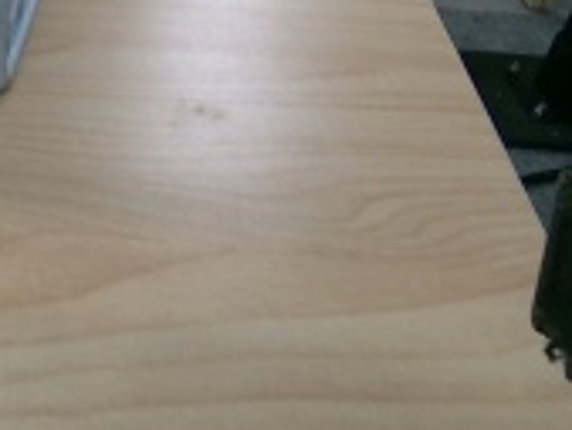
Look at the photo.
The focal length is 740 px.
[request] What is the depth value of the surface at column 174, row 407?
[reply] Somewhere near 17.1 centimeters.
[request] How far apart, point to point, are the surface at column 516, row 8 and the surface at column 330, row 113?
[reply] About 171.3 centimeters apart.
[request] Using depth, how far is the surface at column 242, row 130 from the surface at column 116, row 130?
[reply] Roughly 4.2 centimeters.
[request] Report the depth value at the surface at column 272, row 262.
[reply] 20.7 centimeters from the camera.
